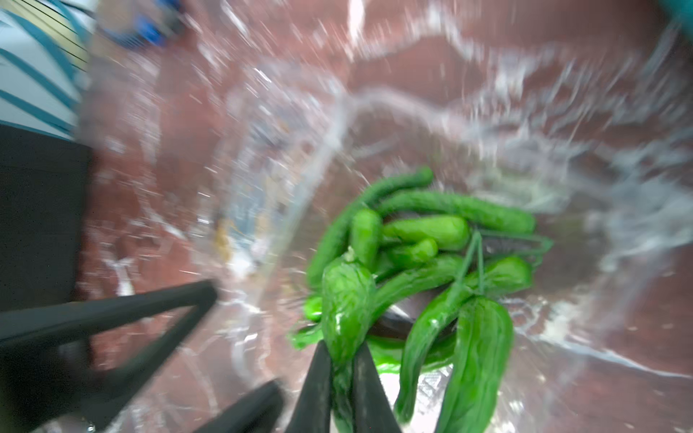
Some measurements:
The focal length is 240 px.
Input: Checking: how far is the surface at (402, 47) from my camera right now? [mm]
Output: 177 mm.
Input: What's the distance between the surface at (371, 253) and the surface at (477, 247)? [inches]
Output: 2.4 in.
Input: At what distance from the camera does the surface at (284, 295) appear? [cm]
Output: 20.6 cm.
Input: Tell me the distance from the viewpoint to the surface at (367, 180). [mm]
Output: 182 mm.
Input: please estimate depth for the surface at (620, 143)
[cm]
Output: 12.6 cm.
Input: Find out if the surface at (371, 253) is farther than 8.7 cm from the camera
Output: Yes.
